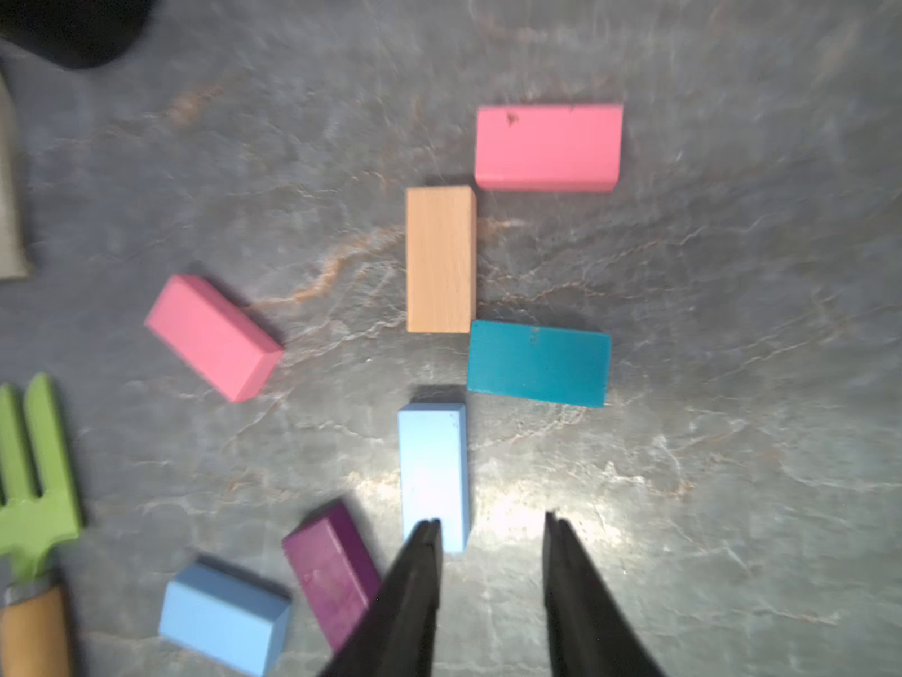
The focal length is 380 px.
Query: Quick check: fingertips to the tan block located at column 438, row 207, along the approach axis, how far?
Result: 4.3 in
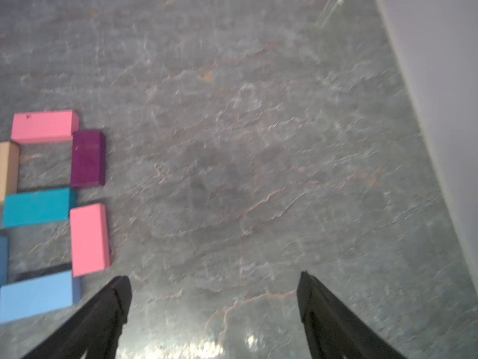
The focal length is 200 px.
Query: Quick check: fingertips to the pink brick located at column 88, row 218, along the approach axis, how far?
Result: 4.1 in
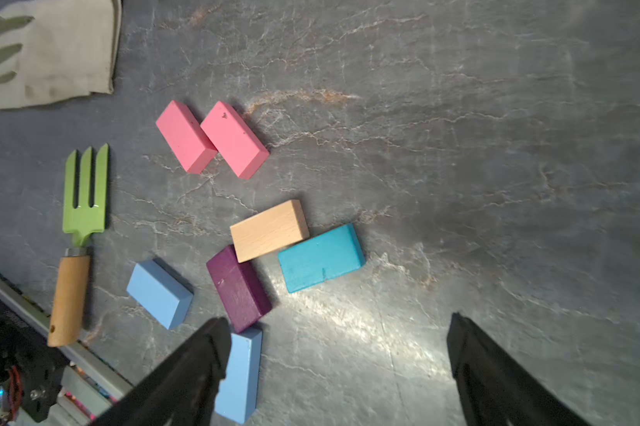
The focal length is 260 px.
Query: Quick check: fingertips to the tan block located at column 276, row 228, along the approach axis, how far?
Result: 4.0 in
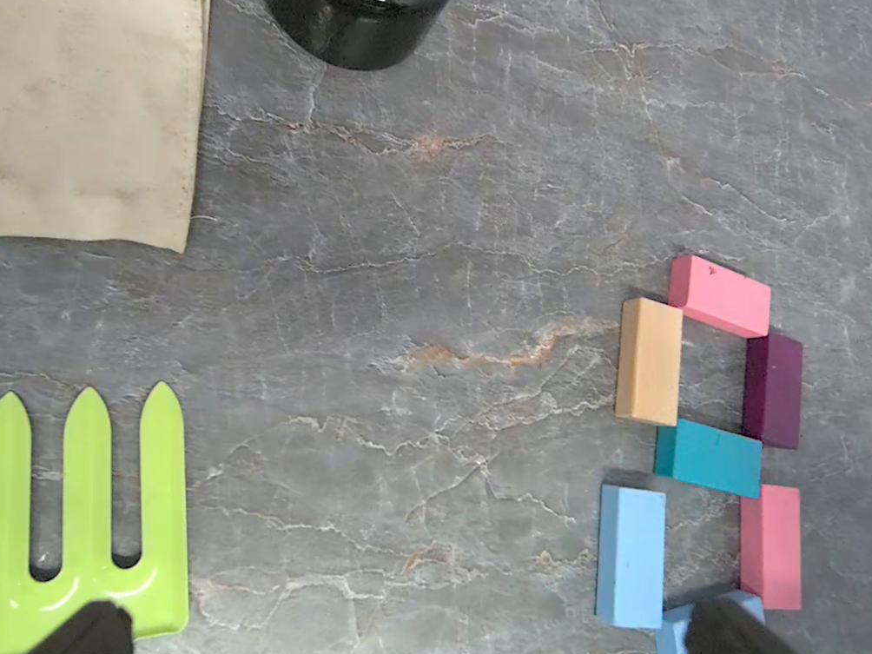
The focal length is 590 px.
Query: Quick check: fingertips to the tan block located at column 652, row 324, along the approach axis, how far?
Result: 8.2 in
